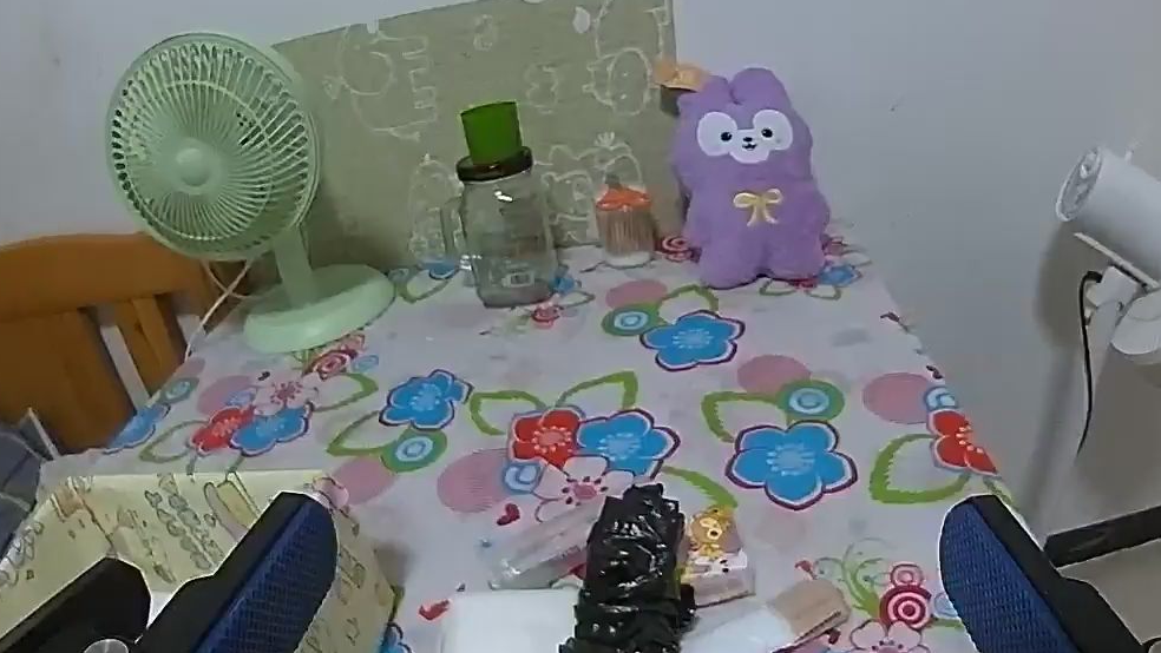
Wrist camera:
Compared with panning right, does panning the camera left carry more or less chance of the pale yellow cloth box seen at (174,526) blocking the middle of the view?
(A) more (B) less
A

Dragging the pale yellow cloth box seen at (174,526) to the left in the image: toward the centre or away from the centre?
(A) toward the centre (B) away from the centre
B

